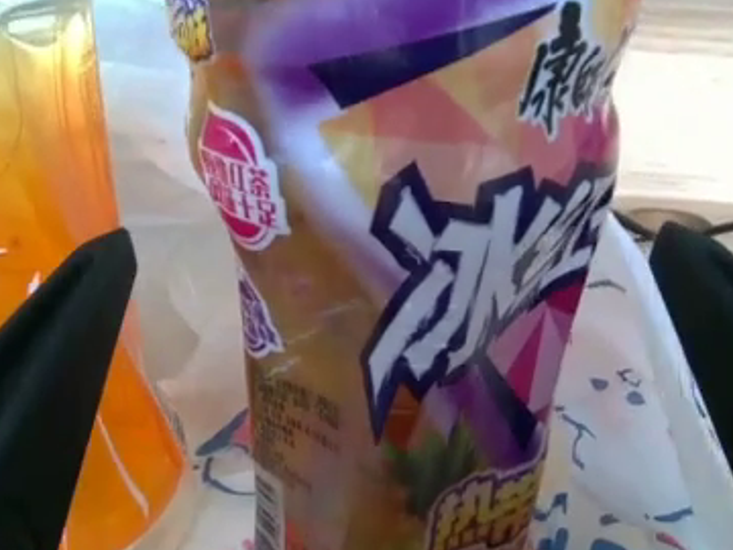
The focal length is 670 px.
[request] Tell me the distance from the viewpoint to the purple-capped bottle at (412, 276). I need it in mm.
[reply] Depth: 73 mm.
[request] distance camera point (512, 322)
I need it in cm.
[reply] Looks like 8.0 cm.
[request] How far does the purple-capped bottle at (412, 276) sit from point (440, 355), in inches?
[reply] Around 0.5 in.
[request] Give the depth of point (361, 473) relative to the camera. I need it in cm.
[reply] Roughly 9.1 cm.
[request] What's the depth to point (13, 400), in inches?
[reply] 3.1 in from the camera.
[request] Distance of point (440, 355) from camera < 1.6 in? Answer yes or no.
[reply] No
